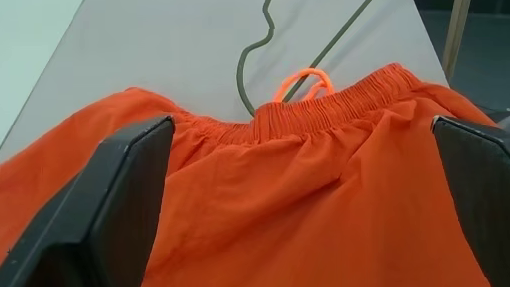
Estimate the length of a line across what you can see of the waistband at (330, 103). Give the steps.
True size ≈ 15.7 cm
Edges: (206, 132), (421, 82)
Size in pixels = √((421 − 206)² + (132 − 82)²) = 221 px
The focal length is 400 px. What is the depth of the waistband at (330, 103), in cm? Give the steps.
Depth = focal length × true size / size in pixels = 400 × 15.7 / 221 = 28.4 cm
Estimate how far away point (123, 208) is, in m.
0.07
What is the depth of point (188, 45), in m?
0.40
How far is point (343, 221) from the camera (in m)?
0.23
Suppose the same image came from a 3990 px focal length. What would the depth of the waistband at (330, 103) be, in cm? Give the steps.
Depth = focal length × true size / size in pixels = 3990 × 15.7 / 221 = 283.5 cm
